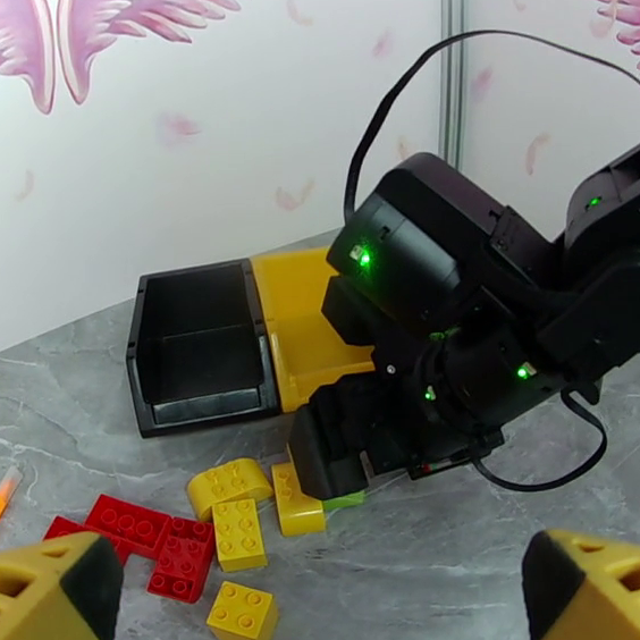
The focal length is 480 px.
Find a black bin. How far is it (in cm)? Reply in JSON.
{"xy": [200, 368], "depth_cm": 47.2}
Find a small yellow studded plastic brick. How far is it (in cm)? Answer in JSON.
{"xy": [244, 614], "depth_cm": 23.5}
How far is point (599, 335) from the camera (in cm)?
15.6
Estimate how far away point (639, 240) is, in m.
0.139
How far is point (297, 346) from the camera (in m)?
0.494
